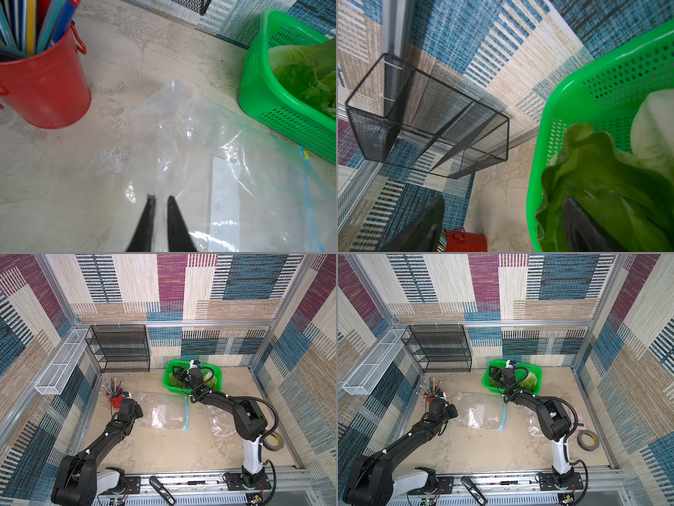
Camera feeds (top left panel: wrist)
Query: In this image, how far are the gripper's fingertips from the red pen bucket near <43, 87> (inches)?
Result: approx 5.3 in
